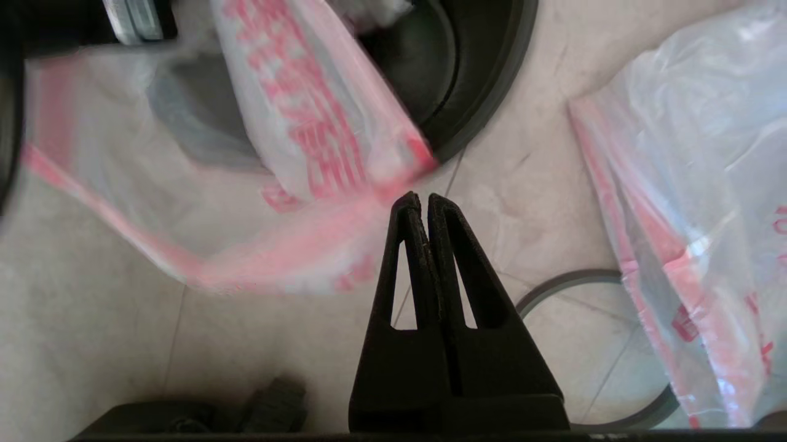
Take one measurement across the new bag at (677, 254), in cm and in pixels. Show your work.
Actual size ~ 38.6 cm
Endpoints: (677, 31), (677, 399)
Size in the image = 399 - 31 = 368 px
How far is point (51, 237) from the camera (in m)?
0.569
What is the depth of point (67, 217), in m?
0.558
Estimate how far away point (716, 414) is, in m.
0.387
